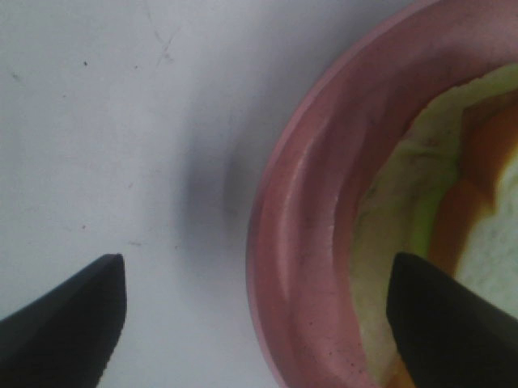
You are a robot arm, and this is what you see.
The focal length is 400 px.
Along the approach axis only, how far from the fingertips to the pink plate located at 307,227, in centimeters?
5.5
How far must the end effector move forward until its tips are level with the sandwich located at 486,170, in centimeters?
2.6
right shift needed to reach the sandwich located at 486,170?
yes
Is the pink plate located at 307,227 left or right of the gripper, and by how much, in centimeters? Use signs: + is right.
+2.2
